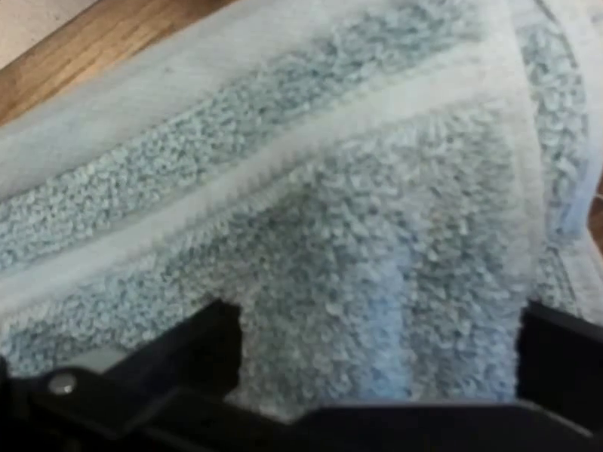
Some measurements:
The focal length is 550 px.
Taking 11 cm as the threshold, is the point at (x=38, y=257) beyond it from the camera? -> Yep
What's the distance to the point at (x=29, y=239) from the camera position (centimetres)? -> 13.7 cm
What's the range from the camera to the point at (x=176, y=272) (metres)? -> 0.137 m
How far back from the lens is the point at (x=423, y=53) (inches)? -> 5.0 in
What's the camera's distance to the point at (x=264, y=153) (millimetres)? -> 133 mm
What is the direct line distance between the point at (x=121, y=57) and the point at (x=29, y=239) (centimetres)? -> 5.3 cm
